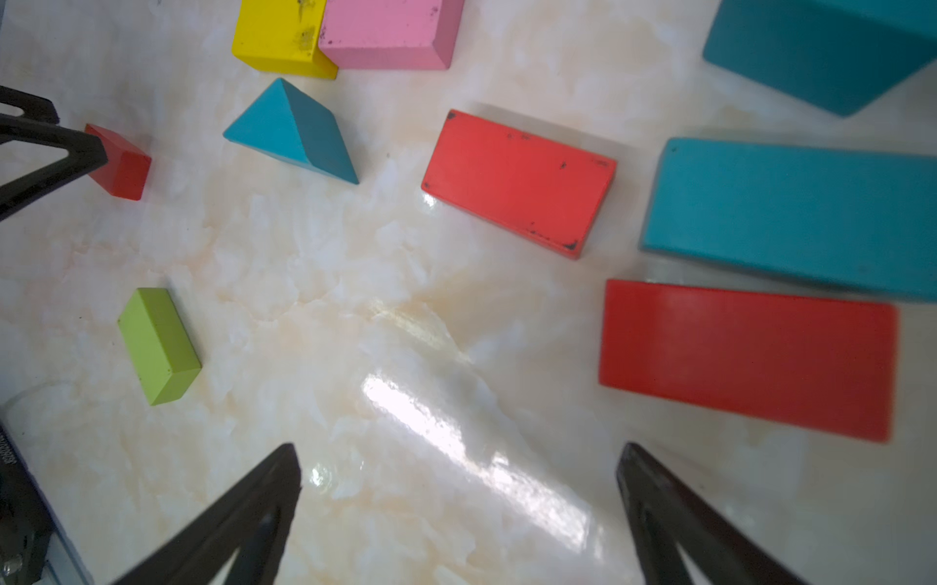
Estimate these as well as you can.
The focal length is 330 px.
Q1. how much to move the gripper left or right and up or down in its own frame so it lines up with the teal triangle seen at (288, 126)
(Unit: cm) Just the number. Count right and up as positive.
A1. (-6.8, 8.1)

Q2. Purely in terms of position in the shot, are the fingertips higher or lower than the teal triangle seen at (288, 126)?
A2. lower

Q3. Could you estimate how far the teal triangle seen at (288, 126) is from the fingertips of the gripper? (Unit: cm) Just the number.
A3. 13.1

